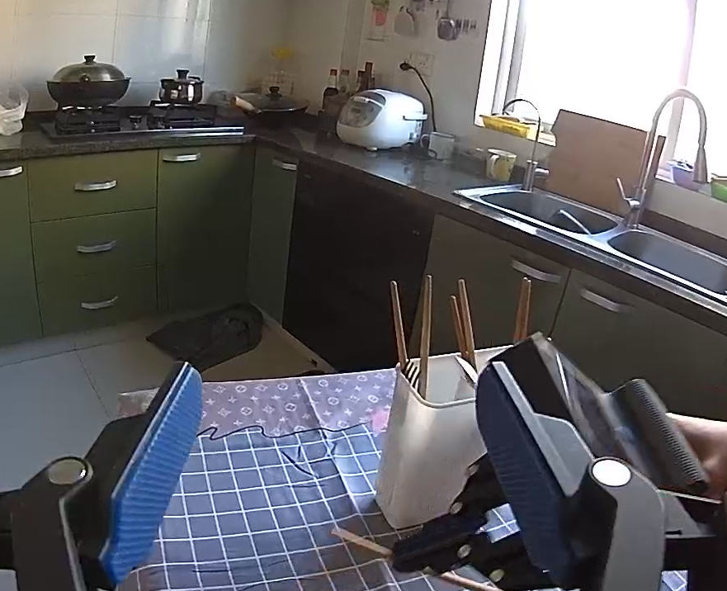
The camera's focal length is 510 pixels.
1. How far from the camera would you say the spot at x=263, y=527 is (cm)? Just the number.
42.2
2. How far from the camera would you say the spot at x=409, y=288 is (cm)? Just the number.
143.2
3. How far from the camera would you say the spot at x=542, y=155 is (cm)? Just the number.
157.8
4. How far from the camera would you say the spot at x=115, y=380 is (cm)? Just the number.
160.9
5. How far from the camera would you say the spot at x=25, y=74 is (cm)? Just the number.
154.4
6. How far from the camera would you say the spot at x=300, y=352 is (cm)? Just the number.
198.1
